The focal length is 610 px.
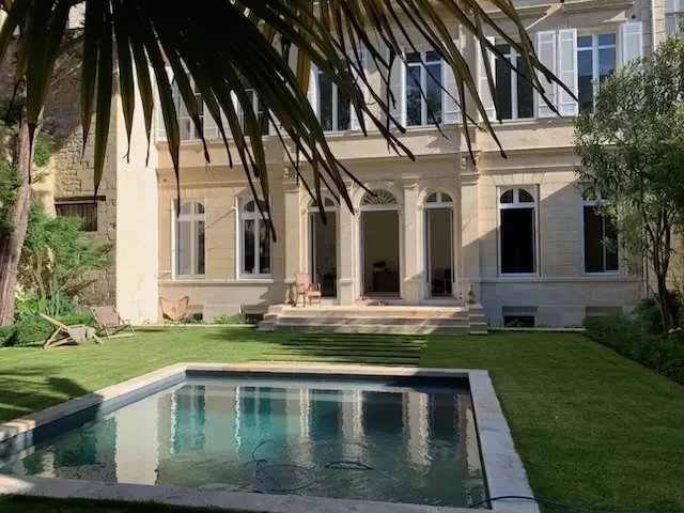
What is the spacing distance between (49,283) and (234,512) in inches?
474

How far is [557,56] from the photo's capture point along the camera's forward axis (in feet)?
45.6

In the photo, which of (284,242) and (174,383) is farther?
(284,242)

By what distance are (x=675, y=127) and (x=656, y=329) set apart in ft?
12.0

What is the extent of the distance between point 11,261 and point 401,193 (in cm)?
852

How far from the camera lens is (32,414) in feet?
18.7

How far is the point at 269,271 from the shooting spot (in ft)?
50.3

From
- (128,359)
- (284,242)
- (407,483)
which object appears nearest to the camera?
(407,483)

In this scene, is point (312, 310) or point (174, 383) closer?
point (174, 383)

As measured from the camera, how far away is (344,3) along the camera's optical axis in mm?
1898

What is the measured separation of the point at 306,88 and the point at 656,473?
3.51 metres

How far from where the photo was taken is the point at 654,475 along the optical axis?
3.92 metres

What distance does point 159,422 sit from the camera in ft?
21.4

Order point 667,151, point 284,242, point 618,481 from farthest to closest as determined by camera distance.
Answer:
point 284,242
point 667,151
point 618,481

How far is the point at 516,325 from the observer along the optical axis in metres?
13.7

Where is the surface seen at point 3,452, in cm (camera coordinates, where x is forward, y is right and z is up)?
(499, -275, -159)

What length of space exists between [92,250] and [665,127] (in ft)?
37.2

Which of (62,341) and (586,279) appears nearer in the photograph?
(62,341)

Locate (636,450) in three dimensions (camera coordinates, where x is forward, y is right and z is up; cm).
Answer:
(449, 215, -142)

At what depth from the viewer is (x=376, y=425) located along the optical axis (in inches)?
247

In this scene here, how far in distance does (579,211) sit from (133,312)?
1065 cm

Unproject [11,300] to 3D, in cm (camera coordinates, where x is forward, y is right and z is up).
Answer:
(1239, -667, -89)

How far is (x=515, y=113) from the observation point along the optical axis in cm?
1422
